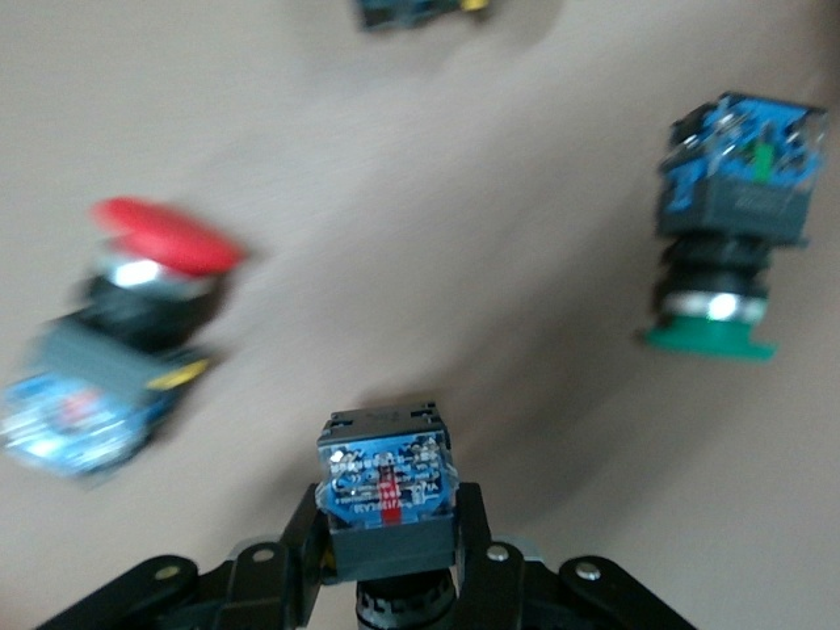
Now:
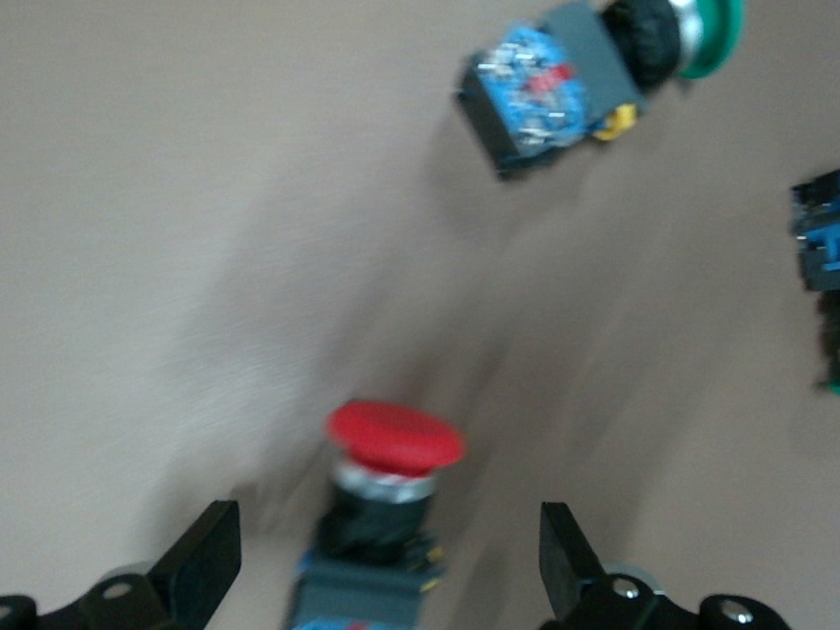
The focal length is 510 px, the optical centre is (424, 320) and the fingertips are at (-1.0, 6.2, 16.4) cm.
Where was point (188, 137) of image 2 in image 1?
out of view
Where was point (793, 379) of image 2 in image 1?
[615, 319]
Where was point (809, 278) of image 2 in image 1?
[661, 220]
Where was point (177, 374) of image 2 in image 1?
out of view
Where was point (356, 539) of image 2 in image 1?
[104, 313]
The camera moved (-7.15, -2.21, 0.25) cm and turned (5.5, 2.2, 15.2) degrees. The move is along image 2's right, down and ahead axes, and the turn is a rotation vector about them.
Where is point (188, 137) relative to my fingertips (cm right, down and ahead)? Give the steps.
Same point in image 1: out of view, so can't triangulate
Depth ~ 15.1 cm
Right of the camera = (x - centre x) * depth / focal length = (188 - 424) * 15.1 / 510 = -7.0 cm
Down from the camera = (y - centre y) * depth / focal length = (137 - 320) * 15.1 / 510 = -5.4 cm
Offset = (right, down, depth) - fingertips = (-7.0, -5.4, 15.1) - (-1.0, 6.2, 16.4) = (-6.0, -11.6, -1.3) cm
Would the fingertips close on that exact spot? no
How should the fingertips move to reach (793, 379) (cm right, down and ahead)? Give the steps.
Same point in image 1: (615, 319)
Lens distortion: small
Corrected for the turn = (615, 319) rotated by (-5.5, -2.2, -15.2) degrees = (593, 320)
Shift in x = 593 - 793 = -200 px
Pixels from centre = 593 - 424 = 169 px
Depth = (focal length * move right - pixels from centre * move ahead) / shift = (510 * (-7.15) - 169 * 0.25) / (-200) = (-3646.5 - 42.25) / (-200) = -3688.75 / (-200) = 18.4 cm
Right of the camera ~ 13.5 cm
Down from the camera ~ 2.2 cm
Offset = (right, down, depth) - fingertips = (13.5, 2.2, 18.4) - (-1.0, 6.2, 16.4) = (14.5, -4.0, 2.0) cm
Would the fingertips close on that exact spot? no
